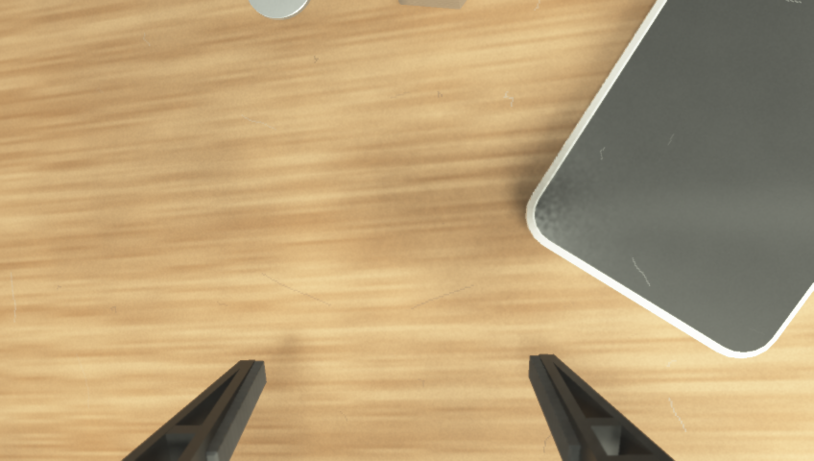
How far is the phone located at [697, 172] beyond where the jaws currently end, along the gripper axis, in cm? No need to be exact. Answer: Approximately 2 centimetres
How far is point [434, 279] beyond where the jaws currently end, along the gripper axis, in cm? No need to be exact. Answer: Approximately 3 centimetres
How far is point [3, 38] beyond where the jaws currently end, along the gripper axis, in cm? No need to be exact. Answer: Approximately 7 centimetres
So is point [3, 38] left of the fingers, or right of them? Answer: Left
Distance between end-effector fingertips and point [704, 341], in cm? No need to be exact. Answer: Approximately 8 centimetres
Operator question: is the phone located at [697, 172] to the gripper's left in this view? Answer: No
